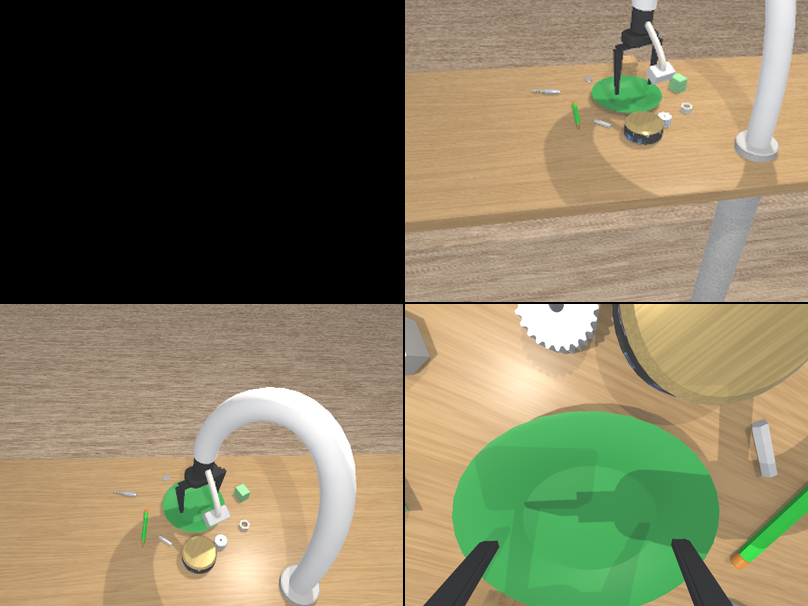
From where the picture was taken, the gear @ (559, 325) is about 7.8 cm away.
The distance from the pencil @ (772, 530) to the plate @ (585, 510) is 14.1 cm.
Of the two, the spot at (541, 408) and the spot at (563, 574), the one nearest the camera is the spot at (541, 408).
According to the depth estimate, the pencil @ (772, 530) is 14.8 cm from the camera.
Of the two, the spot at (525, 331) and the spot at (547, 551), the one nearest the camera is the spot at (525, 331).
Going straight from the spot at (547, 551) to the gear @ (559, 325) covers 14.8 cm.
